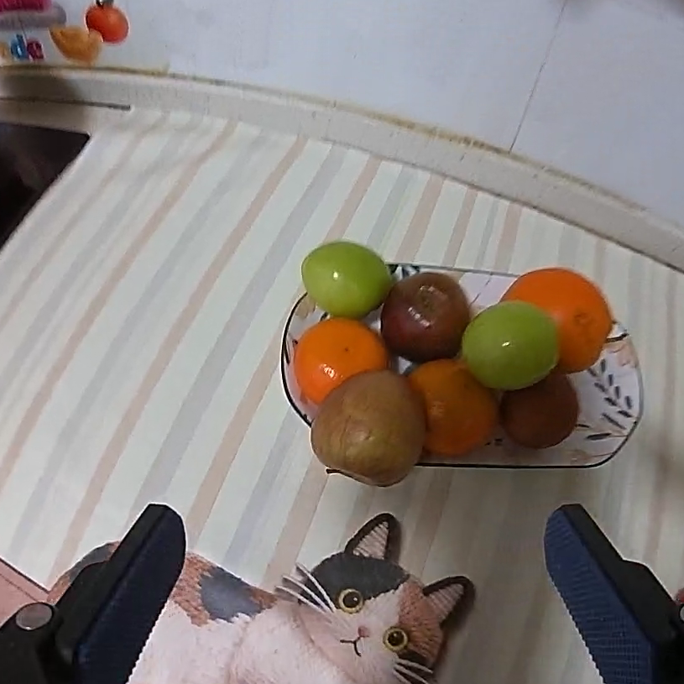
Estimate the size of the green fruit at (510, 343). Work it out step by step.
Real size ~ 5.3 cm
Endpoints: (493, 306), (529, 385)
Size in pixels = sqrt((529 - 493)**2 + (385 - 306)**2) = 87 px
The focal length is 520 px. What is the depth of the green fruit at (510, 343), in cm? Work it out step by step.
Distance = focal length * real size / size in pixels = 520 * 5.3 / 87 = 31.7 cm
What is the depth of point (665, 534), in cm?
34.2
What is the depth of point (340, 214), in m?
0.448
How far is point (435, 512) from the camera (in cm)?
34.0
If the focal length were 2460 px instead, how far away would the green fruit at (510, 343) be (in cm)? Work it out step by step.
Distance = focal length * real size / size in pixels = 2460 * 5.3 / 87 = 149.9 cm
